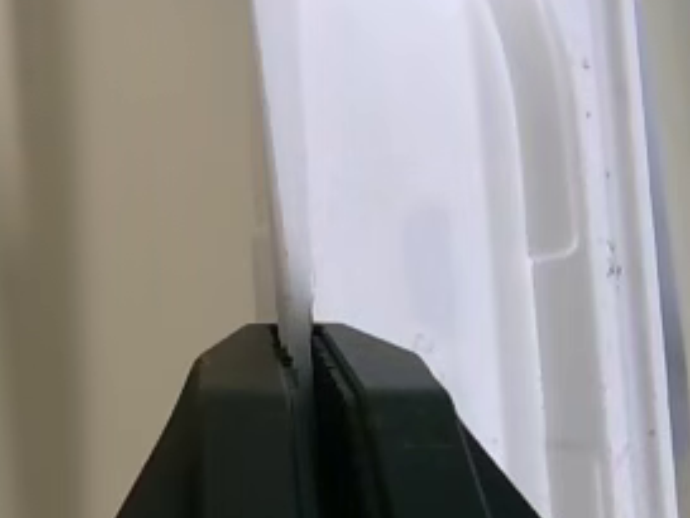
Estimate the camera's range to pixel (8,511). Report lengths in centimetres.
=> Its depth is about 13.3 cm.
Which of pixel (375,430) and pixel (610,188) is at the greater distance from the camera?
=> Farther: pixel (610,188)
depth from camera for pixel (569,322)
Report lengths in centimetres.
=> About 18.2 cm from the camera.
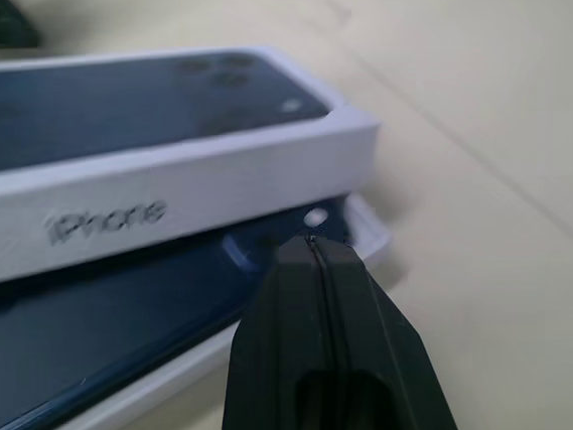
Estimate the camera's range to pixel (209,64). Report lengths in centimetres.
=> Its depth is about 16.8 cm.
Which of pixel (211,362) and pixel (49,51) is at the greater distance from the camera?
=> Farther: pixel (49,51)
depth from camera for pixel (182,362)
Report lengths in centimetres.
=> About 10.6 cm from the camera.
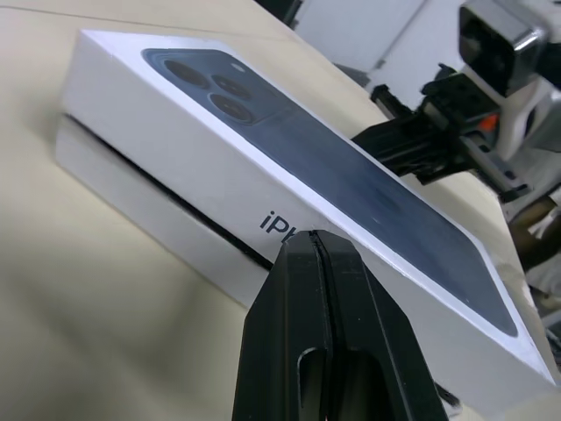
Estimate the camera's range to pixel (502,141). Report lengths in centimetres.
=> Its depth is about 20.0 cm.
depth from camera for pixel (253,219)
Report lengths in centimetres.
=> About 10.7 cm from the camera.
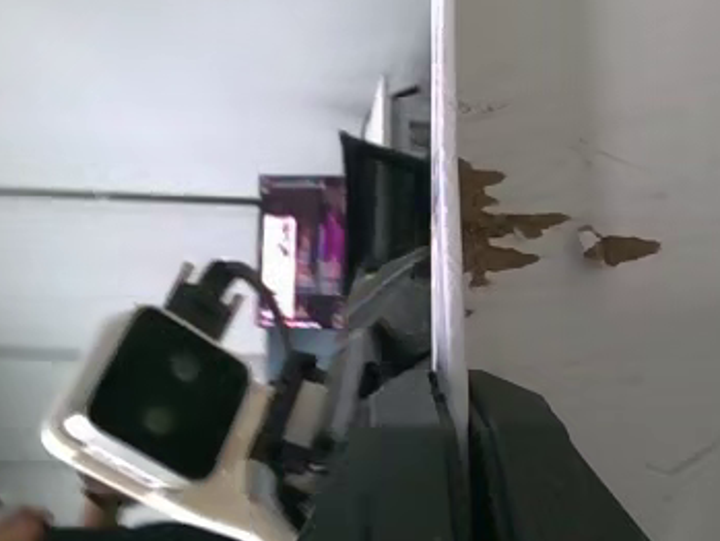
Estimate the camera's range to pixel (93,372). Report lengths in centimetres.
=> Its depth is about 21.6 cm.
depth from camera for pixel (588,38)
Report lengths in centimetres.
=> About 14.6 cm from the camera.
